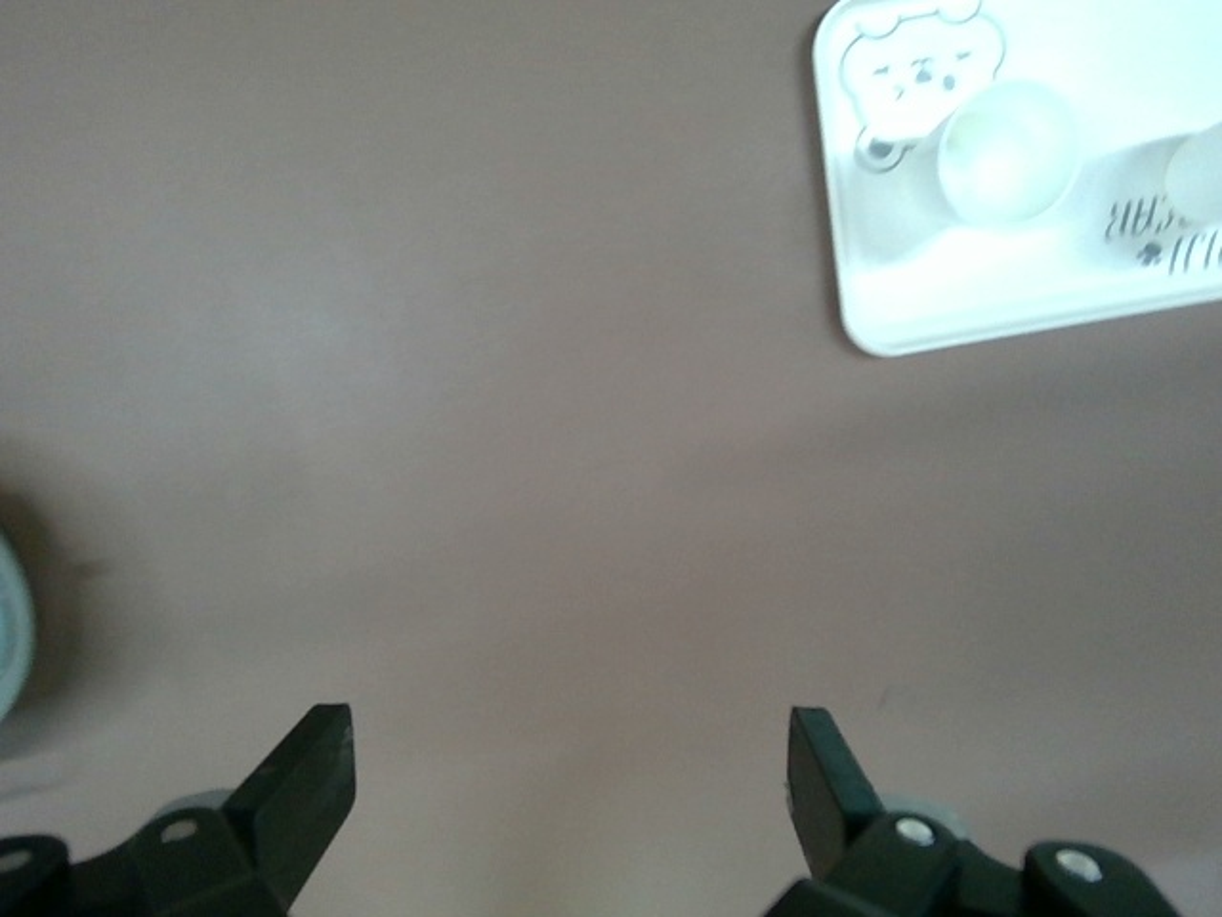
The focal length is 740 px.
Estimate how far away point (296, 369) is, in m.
0.502
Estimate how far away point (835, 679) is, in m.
0.548
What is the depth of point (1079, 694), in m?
0.551
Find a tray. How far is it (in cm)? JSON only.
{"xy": [896, 268], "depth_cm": 48.5}
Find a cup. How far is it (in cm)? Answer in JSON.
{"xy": [1009, 153], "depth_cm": 47.1}
